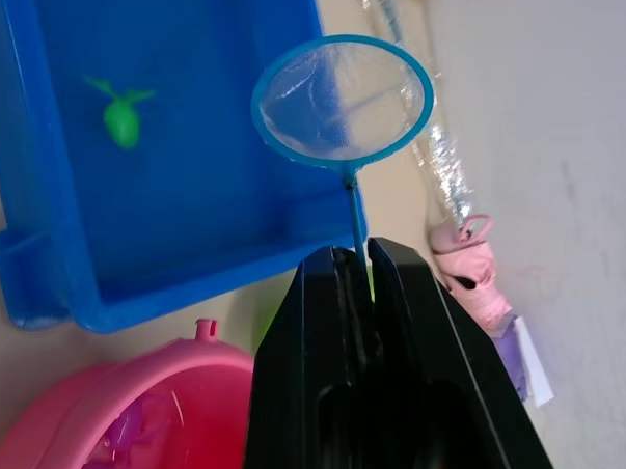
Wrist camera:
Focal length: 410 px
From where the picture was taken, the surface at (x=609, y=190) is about 51.4 centimeters away.
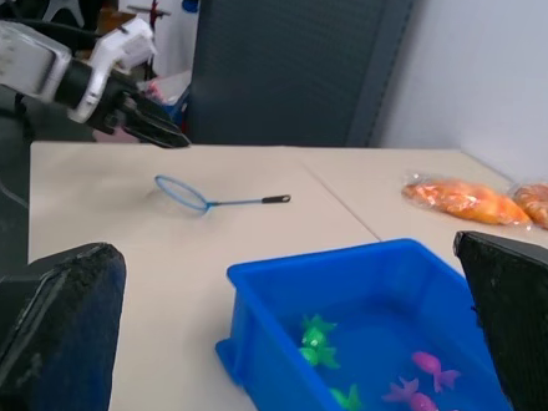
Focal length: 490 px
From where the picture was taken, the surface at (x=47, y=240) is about 43.1 centimeters away.
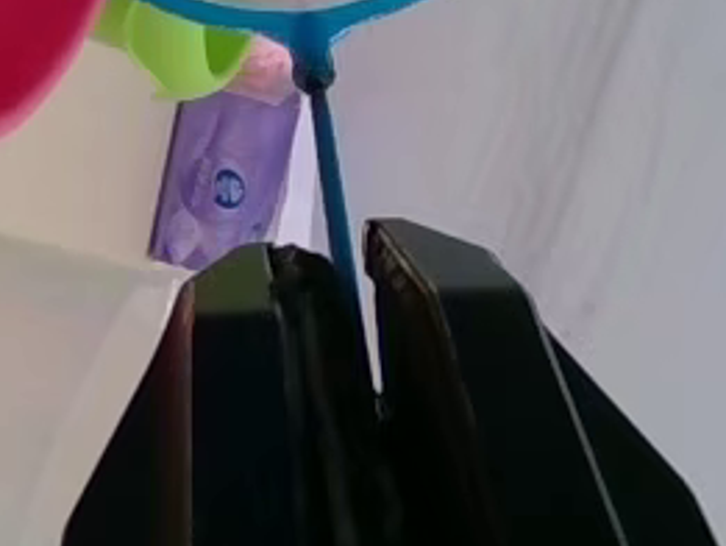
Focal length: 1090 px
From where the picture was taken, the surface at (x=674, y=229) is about 73.1 centimeters away.
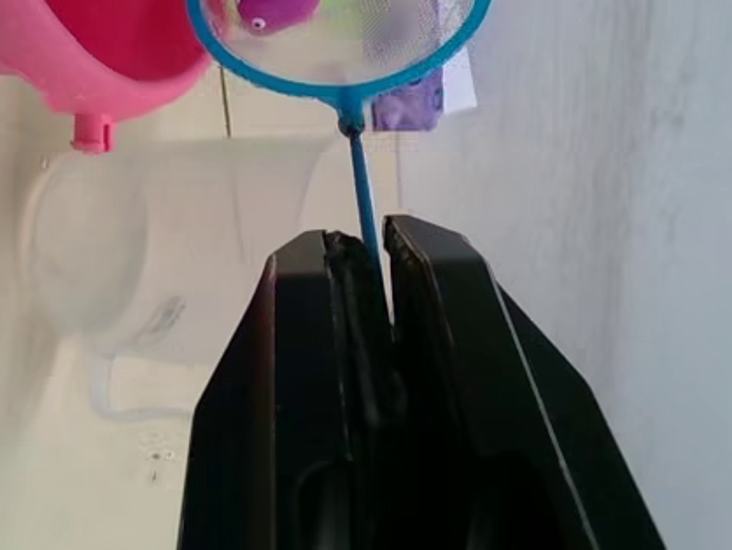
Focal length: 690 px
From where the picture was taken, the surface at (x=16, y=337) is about 22.7 centimeters away.
